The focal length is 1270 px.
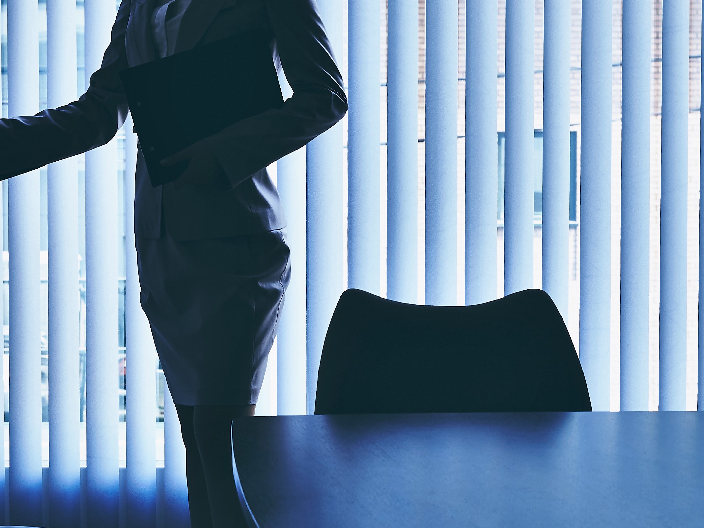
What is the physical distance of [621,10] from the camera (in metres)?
3.28

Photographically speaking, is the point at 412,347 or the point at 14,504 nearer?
the point at 412,347

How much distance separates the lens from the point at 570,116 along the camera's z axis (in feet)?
10.8

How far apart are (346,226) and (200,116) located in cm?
83

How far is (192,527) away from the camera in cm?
284

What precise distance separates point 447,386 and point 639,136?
47.7 inches

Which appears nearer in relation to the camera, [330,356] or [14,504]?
[330,356]

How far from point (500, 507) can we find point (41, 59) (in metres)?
2.17

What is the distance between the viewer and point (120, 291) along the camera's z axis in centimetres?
318

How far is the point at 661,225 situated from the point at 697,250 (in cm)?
12

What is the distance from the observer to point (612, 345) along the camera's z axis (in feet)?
11.0

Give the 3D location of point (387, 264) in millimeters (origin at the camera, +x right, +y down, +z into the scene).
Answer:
(91, 3, 3242)

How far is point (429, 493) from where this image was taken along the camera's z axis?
1.46 metres

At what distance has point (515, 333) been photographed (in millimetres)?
2416

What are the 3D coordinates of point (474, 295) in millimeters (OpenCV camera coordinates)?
(315, 82, 3265)

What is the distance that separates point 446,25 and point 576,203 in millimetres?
570

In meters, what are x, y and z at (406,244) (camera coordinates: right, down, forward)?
(0.14, -0.05, 3.24)

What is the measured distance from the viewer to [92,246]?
316 cm

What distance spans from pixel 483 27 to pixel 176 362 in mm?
1241

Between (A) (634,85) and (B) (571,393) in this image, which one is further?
(A) (634,85)

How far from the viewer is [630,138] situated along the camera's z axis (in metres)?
3.29
